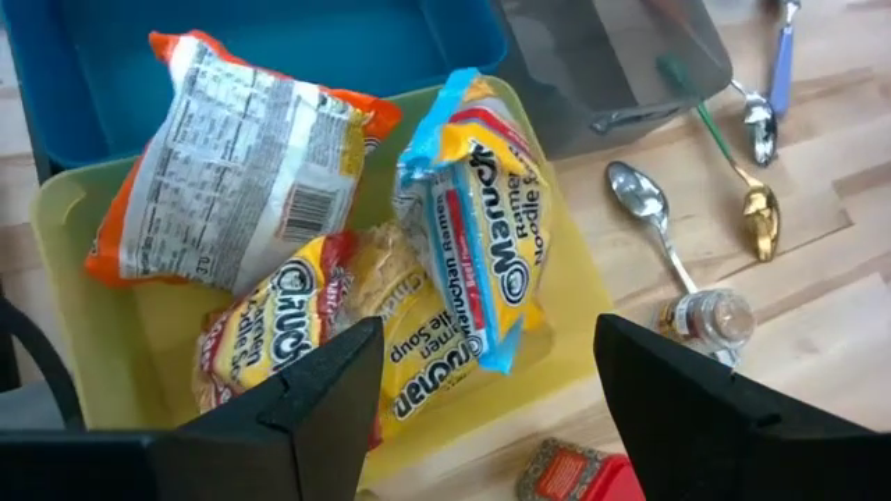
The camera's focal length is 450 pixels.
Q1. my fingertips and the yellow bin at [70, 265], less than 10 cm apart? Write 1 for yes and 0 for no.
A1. 0

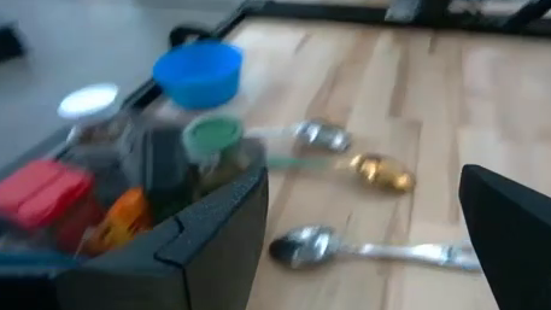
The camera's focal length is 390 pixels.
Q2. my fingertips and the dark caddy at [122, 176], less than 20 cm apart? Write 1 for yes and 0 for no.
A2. 0

